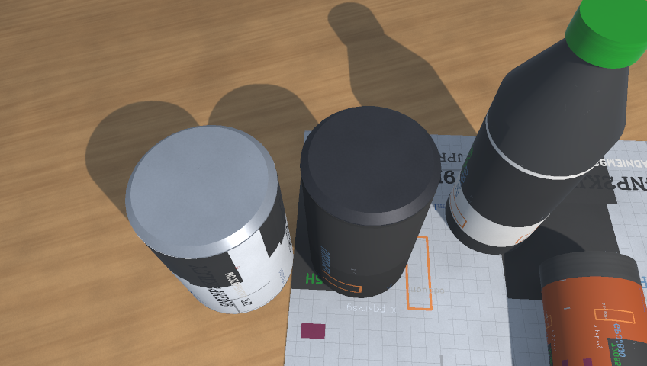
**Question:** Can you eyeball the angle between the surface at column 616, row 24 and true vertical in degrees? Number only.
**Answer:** 90

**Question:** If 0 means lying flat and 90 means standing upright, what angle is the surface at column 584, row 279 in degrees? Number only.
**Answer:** 31

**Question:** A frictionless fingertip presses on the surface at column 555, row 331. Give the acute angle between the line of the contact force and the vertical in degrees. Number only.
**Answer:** 79

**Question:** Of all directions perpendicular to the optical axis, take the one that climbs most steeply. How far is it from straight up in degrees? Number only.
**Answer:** 60

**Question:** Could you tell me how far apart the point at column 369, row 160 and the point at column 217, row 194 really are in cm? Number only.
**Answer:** 7

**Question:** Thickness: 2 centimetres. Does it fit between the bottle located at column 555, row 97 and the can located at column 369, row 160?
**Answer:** yep

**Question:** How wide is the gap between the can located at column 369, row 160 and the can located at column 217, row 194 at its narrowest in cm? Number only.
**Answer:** 1

